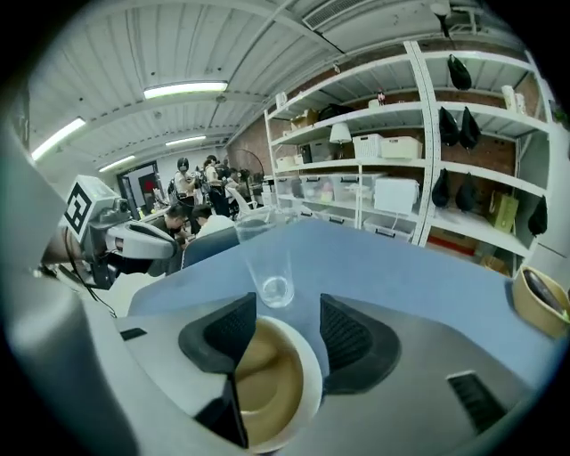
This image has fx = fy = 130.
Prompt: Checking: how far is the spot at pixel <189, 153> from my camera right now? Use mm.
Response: Maybe 4439 mm.

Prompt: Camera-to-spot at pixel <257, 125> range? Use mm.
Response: Approximately 3048 mm.

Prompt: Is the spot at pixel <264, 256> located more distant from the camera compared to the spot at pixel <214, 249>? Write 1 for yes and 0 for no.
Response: 0

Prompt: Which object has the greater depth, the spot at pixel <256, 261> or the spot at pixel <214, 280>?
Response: That's the spot at pixel <214, 280>.

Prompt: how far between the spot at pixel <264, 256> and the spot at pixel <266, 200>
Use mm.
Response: I get 2751 mm.

